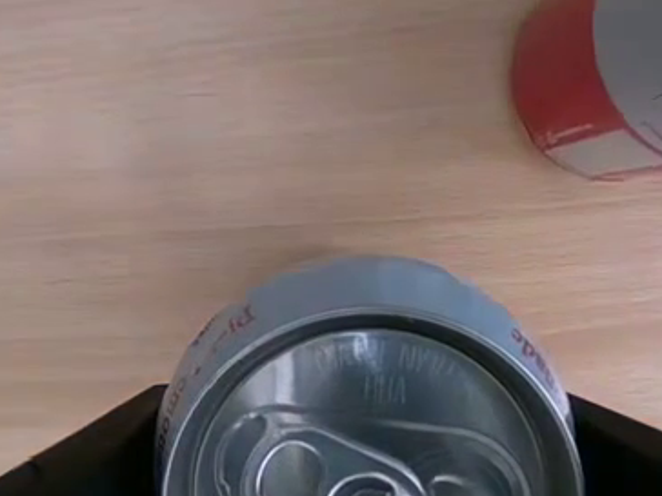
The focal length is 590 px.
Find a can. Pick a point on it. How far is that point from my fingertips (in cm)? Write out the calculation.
Where the fingertips would meet: at (372, 409), depth ≈ 10.9 cm
Can: at (370, 473), depth ≈ 7.9 cm
Ahead = object depth - fingertip depth = 7.9 - 10.9 = -3.0 cm
Right of the fingertips ≈ -0.3 cm
Down from the fingertips ≈ 0.4 cm
Total distance = √(ahead² + right² + down²) = √((-3.0)² + (-0.3)² + 0.4²) = 3.0 cm
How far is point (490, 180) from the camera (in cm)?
19.6
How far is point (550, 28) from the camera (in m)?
0.166
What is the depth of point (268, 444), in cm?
8.0
